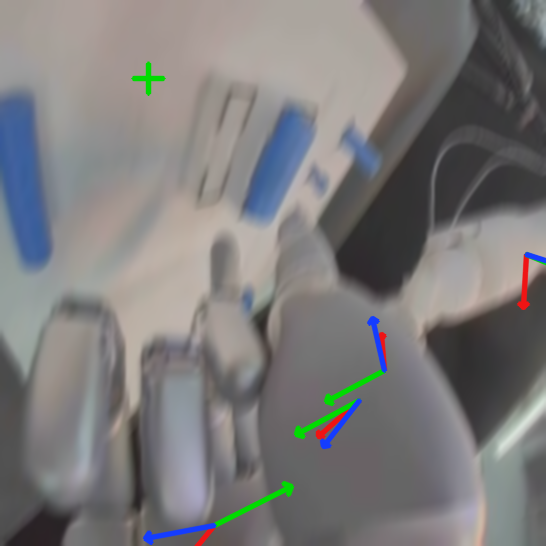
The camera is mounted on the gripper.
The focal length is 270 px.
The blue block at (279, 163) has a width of 0.025m.
